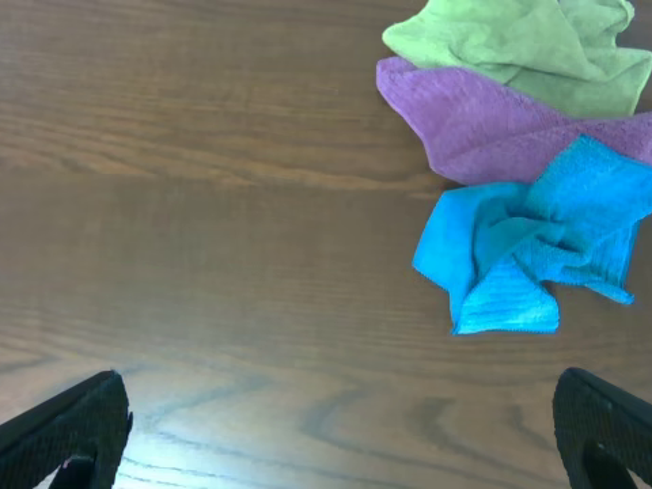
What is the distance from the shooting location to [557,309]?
0.370m

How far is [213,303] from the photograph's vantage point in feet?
1.332

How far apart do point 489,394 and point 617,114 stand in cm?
30.1

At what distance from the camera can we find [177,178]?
439 millimetres

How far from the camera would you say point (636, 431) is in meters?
0.069

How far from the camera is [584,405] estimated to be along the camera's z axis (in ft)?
0.272

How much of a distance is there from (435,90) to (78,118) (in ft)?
1.200

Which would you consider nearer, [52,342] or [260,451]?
[260,451]

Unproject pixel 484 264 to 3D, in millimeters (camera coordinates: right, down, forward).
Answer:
(128, 16, 353)

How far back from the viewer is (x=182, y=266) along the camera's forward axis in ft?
1.365

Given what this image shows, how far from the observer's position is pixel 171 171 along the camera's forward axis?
0.441m

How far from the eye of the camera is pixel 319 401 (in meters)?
0.380

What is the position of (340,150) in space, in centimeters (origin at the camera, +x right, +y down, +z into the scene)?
(1.5, -9.4, 43.8)

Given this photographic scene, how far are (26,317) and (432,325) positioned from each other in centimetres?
37.3

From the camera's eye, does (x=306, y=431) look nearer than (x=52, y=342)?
Yes

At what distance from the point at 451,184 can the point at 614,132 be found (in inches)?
5.45

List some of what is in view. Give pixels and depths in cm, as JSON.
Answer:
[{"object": "purple cloth", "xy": [516, 129], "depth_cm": 38.0}, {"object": "olive-green cloth", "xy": [529, 40], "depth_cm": 39.8}, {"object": "crumpled blue cloth", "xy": [535, 251], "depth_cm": 34.5}]

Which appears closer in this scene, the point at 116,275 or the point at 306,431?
the point at 306,431
